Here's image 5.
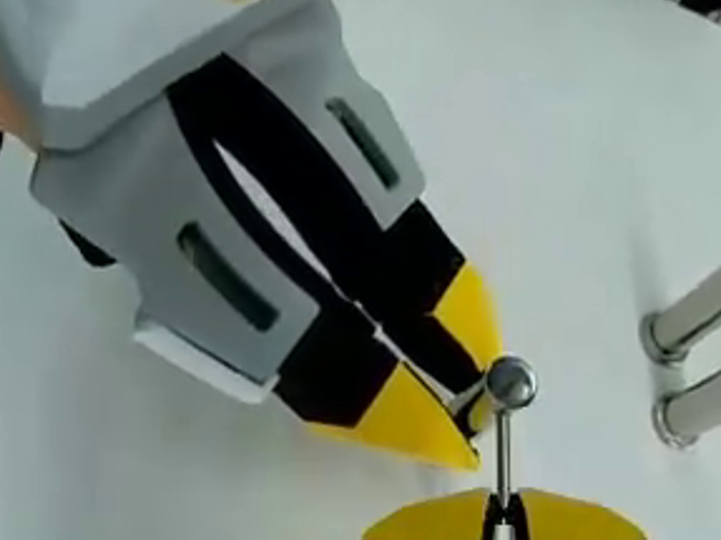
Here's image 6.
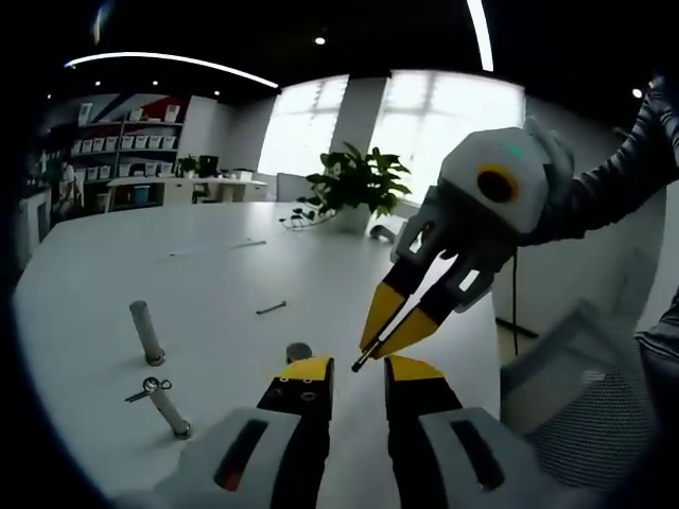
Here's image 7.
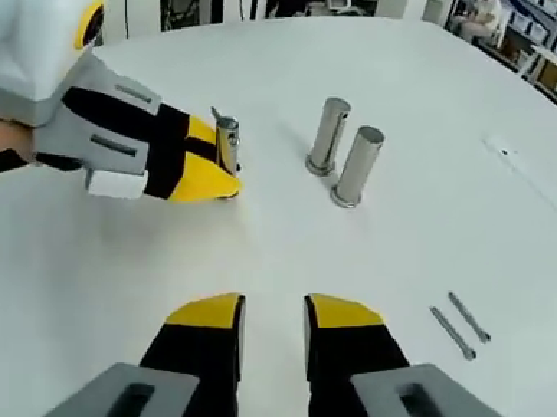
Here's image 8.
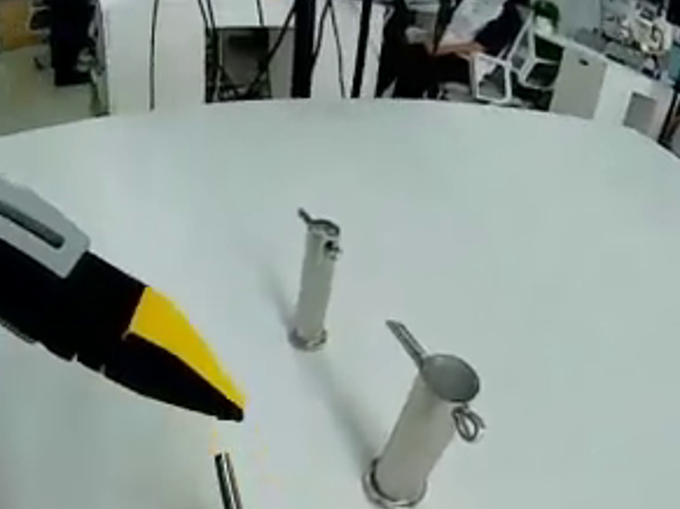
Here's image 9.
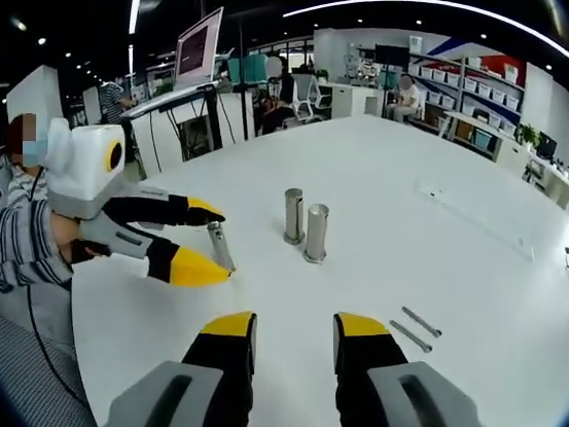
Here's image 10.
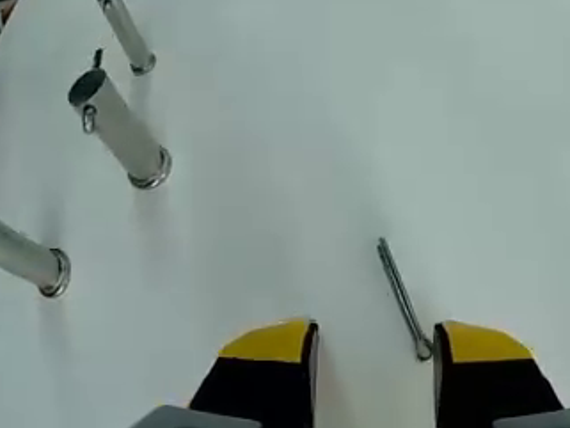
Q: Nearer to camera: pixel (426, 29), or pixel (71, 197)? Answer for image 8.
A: Pixel (71, 197) is in front.
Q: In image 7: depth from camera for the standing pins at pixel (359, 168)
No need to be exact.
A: 21 centimetres from the camera.
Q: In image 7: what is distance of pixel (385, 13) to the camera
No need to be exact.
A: Maybe 269 centimetres.
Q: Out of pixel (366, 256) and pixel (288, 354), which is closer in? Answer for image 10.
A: pixel (288, 354)
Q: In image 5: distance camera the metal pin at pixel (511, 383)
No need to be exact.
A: I'd say 12 centimetres.
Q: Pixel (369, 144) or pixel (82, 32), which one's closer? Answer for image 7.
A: Pretty sure it's pixel (82, 32).
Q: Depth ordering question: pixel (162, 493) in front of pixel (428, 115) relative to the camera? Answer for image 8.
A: yes
